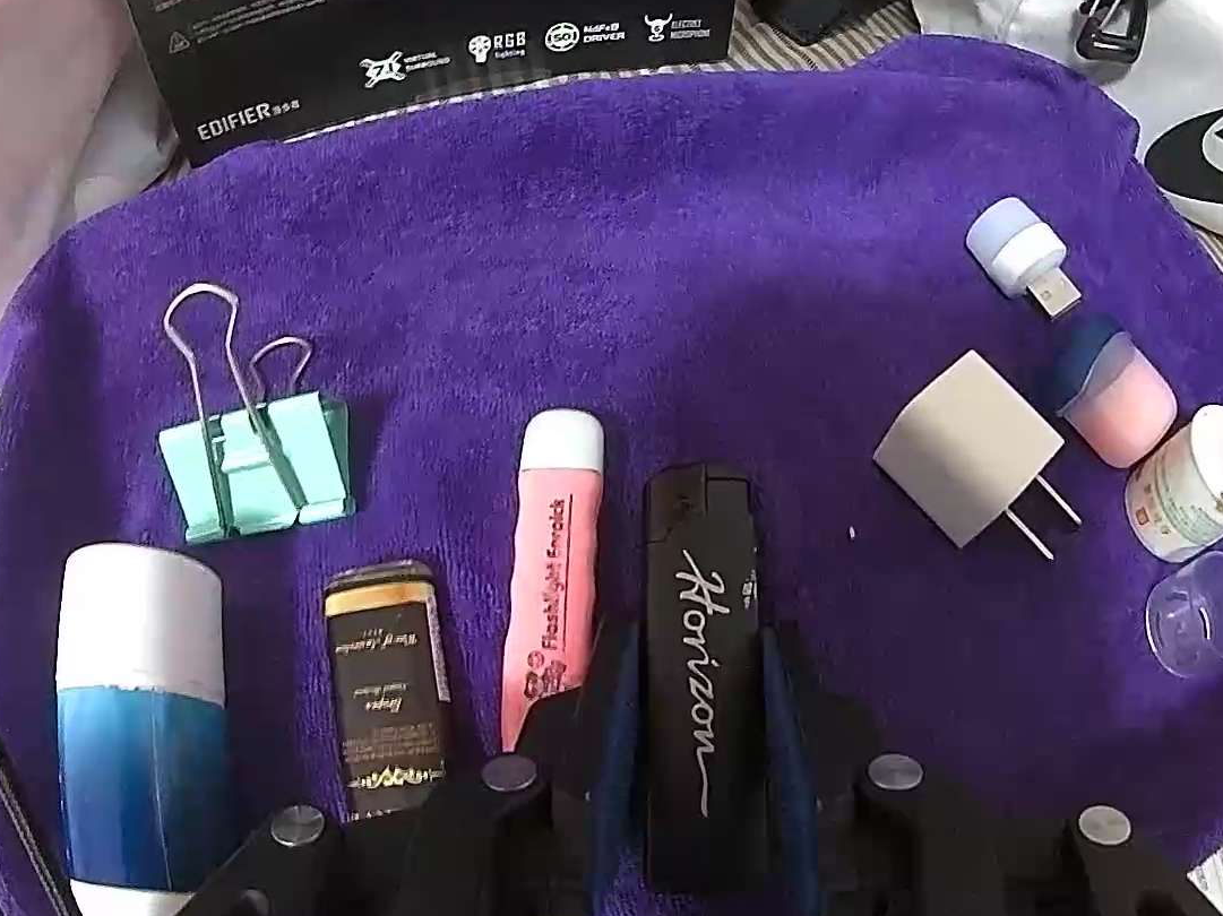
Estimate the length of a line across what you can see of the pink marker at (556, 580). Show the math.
Actual span ≈ 1.6 cm
Endpoints: (511, 577), (597, 584)
Apparent span = √((597 − 511)² + (584 − 577)²) = 86 px
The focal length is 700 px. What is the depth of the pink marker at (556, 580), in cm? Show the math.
Depth = focal length × actual span / apparent span = 700 × 1.6 / 86 = 13.0 cm
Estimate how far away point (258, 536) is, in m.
0.13
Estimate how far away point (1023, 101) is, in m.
0.19
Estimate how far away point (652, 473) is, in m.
0.15
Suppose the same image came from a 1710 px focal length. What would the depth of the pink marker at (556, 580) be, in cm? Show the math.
Depth = focal length × actual span / apparent span = 1710 × 1.6 / 86 = 31.8 cm
